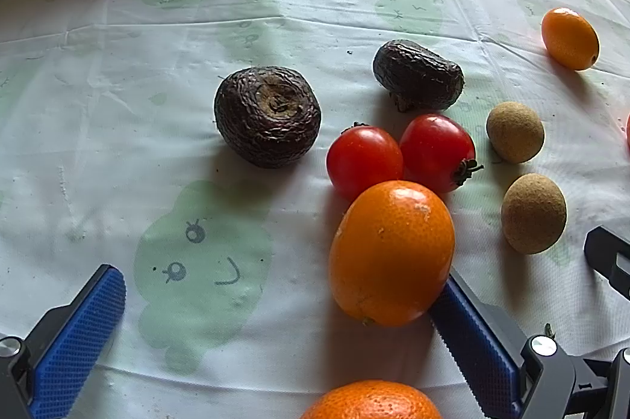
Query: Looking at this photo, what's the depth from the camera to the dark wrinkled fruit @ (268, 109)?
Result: Approx. 5.1 inches.
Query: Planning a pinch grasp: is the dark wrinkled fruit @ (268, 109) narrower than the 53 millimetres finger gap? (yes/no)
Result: Yes.
